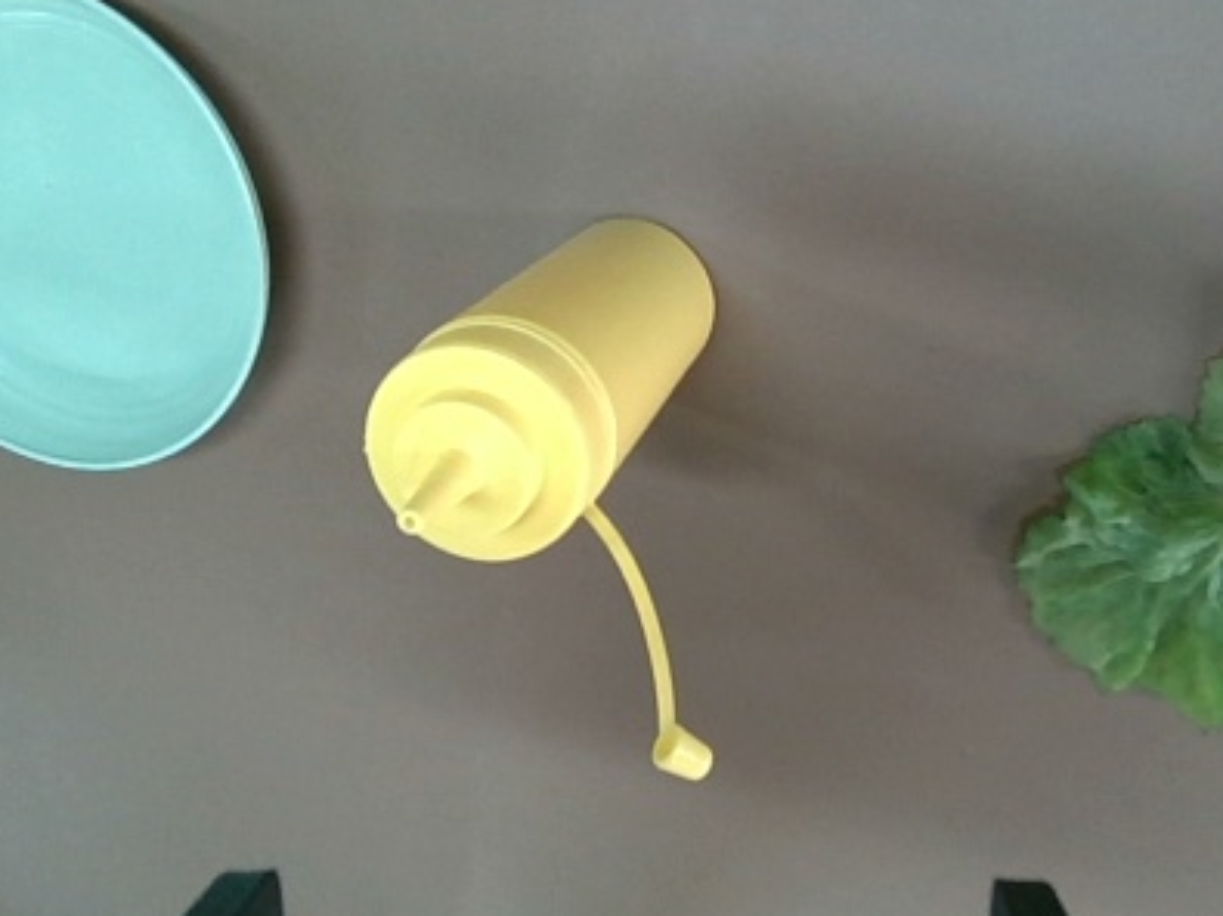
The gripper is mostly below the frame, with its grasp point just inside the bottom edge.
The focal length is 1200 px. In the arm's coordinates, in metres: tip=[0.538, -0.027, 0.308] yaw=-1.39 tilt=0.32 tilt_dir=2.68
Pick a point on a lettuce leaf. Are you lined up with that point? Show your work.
Lettuce leaf: pixel (1215, 540)
Going straight down, the gripper lands at: (849, 336)
Offset right in the picture ≈ 0.136 m
Offset up in the picture ≈ -0.066 m
Picture right, in the arm's axes = (cos(yaw), sin(yaw)) = (cos(-1.39), sin(-1.39)) = (0.180, -0.984)
Picture up, in the arm's axes = (-sin(yaw), cos(yaw)) = (0.984, 0.180)
Move = offset right × picture right + offset up × picture up = 0.136 × (0.180, -0.984) + (-0.066) × (0.984, 0.180) = (-0.040, -0.146) m
Target = tip + move = (0.538, -0.027) + (-0.040, -0.146) = (0.498, -0.173) m
Distance to move = √((-0.040)² + (-0.146)²) = 0.151 m
Lined up (within 0.02 m)? 0.151 ≥ 0.02, so no
